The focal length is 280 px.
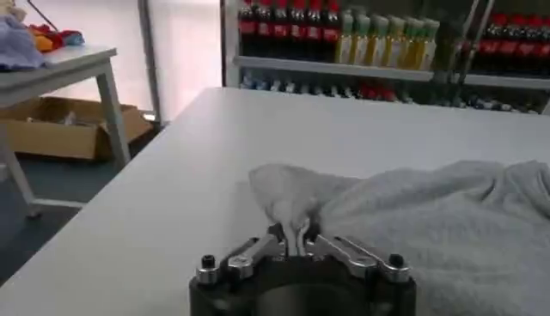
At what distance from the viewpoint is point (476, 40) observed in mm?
1064

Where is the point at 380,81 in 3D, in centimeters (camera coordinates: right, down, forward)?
(49.1, -37.9, 133.0)

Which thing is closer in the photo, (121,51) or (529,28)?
(529,28)

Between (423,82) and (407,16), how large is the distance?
30.2cm

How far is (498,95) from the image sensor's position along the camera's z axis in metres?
1.310

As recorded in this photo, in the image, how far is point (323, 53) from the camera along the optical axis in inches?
48.61

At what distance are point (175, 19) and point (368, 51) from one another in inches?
49.94

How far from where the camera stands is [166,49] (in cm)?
190.9

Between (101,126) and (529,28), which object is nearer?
(529,28)

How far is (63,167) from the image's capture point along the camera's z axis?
1602 mm

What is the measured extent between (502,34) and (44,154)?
96.50 inches

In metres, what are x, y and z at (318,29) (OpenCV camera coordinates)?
(0.179, -0.557, 1.192)

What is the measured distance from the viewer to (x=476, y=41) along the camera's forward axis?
1065mm

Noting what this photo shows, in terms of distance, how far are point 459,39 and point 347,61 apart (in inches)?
16.92

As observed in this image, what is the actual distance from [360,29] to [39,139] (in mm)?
1876

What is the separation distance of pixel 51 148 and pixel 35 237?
716 mm

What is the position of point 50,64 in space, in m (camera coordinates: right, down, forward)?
(-0.563, -0.242, 0.701)

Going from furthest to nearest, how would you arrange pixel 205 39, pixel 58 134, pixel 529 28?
1. pixel 205 39
2. pixel 58 134
3. pixel 529 28

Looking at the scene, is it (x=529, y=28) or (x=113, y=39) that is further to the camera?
(x=113, y=39)

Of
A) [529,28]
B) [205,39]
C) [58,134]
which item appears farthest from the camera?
[205,39]

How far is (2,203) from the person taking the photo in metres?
1.328

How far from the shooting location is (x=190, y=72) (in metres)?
1.985

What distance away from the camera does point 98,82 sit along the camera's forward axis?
0.961 m
